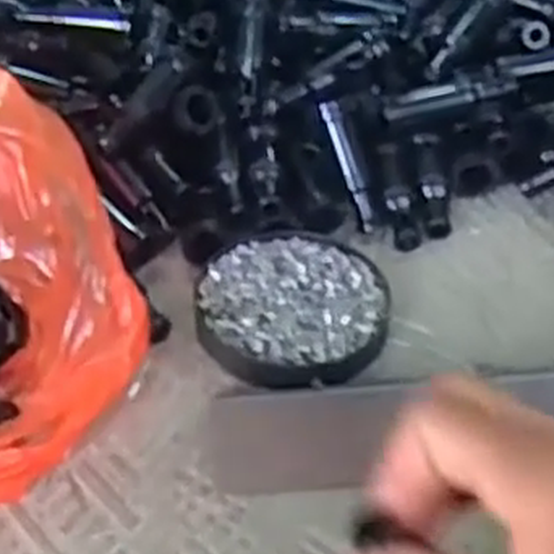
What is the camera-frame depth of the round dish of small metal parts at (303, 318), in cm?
44.8
